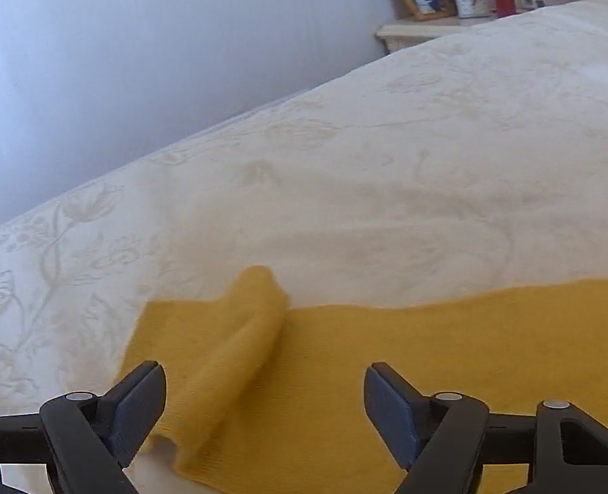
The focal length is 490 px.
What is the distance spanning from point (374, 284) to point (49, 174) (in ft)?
3.084

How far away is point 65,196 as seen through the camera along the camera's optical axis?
0.347 m

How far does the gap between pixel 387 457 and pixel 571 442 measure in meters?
0.098

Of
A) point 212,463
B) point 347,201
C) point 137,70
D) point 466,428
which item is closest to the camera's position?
point 466,428

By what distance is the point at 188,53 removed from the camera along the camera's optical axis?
1.091m

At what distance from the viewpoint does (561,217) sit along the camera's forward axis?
265mm

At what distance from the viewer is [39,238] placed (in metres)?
0.305

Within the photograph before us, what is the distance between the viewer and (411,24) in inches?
54.64

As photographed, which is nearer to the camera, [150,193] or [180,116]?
[150,193]

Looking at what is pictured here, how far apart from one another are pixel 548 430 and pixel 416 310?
153 mm

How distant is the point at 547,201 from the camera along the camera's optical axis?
0.917 ft

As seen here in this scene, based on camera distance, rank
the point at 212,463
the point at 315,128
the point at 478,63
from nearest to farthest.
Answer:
the point at 212,463
the point at 315,128
the point at 478,63

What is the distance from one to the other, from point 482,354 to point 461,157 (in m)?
0.182

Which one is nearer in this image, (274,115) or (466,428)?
(466,428)

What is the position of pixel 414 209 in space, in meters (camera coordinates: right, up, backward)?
(0.069, 0.023, -0.300)

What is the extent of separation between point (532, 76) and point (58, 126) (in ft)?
3.008

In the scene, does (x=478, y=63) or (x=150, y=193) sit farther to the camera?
(x=478, y=63)

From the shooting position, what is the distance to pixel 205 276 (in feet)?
0.887

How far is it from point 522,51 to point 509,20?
153 millimetres

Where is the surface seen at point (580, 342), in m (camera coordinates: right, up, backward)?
(0.126, -0.042, -0.194)

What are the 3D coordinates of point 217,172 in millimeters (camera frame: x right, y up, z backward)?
(-63, 55, -356)

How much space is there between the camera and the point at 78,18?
0.897 metres

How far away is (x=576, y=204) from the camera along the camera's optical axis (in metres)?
0.271
